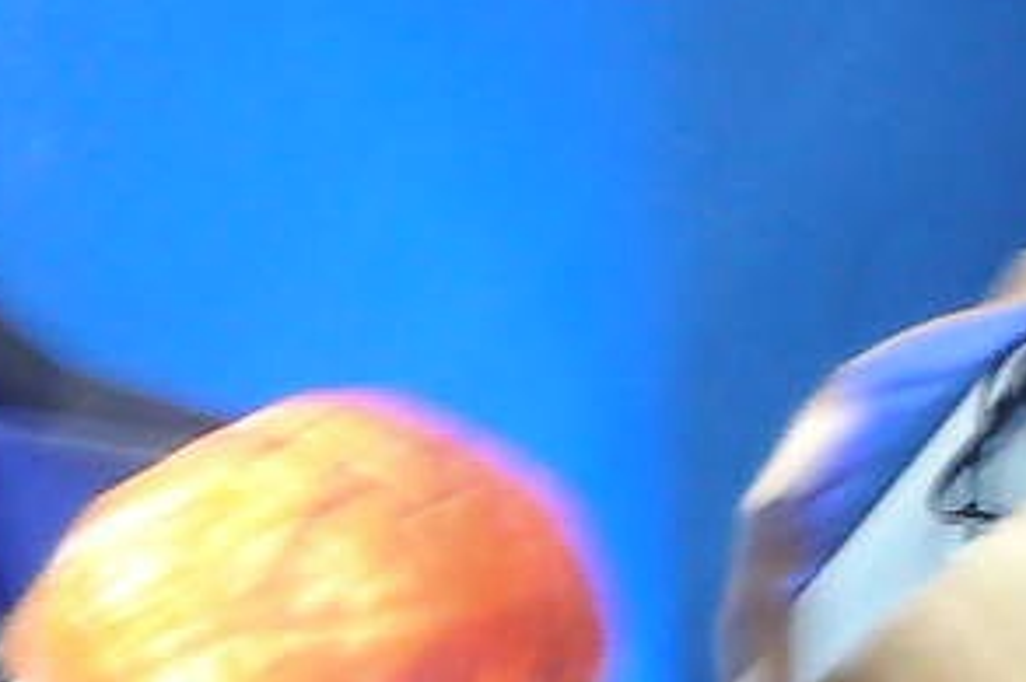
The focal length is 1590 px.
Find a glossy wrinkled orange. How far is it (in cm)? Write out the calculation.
Location: (323, 634)
Edges: (21, 601), (605, 640)
Apparent size = sqrt((605 - 21)^2 + (640 - 601)^2) = 585 px
Actual size: about 7.4 cm
Depth = focal length * actual size / apparent size = 1590 * 7.4 / 585 = 20.1 cm
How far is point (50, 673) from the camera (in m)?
0.197
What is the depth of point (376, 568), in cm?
19.6
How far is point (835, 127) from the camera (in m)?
0.568
